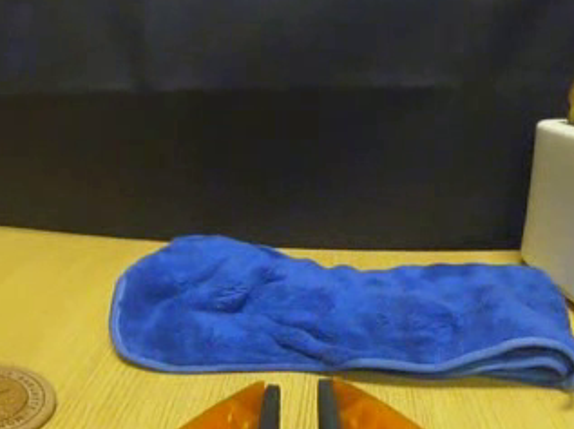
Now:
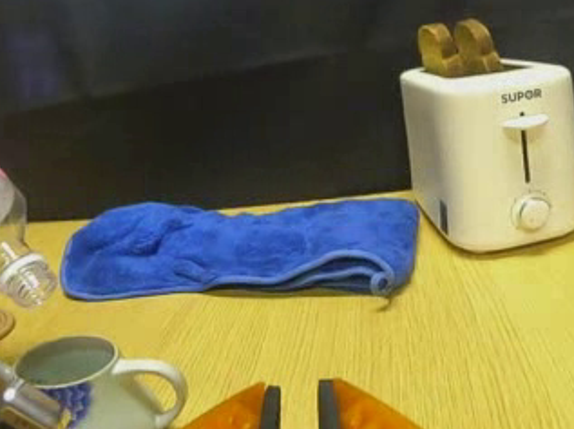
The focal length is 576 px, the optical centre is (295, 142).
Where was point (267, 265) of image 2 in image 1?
[416, 346]
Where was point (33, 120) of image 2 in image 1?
[66, 106]
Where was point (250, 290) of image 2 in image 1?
[394, 376]
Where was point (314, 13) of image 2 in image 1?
[449, 33]
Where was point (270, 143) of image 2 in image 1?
[366, 178]
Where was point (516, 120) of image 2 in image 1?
out of view
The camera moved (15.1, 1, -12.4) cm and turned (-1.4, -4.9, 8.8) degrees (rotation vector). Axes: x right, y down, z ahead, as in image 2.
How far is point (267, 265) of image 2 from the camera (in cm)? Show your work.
Same point in image 1: (416, 346)
Lens distortion: too large to triangulate
Depth by eye ≈ 46.9 cm
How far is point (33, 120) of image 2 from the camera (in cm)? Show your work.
Same point in image 1: (66, 106)
Lens distortion: too large to triangulate
Depth by eye ≈ 69.9 cm
